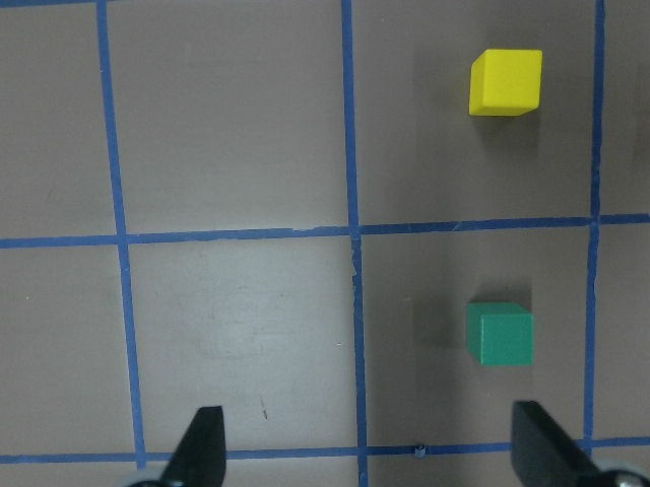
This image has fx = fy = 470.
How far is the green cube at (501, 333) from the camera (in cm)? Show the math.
Real size ≈ 6.4 cm
Opposite edges: (466, 333), (533, 333)
Size in pixels = 533 − 466 = 67 px
Distance = focal length × real size ÷ size in pixels = 470 × 6.4 ÷ 67 = 44.9 cm
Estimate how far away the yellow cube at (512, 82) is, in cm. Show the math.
Real size ≈ 5.9 cm
Opposite edges: (472, 81), (540, 83)
Size in pixels = √((540 − 472)² + (83 − 81)²) = 68 px
Distance = focal length × real size ÷ size in pixels = 470 × 5.9 ÷ 68 = 40.8 cm
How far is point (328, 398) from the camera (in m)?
0.502
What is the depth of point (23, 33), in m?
0.463
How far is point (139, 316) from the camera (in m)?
0.495
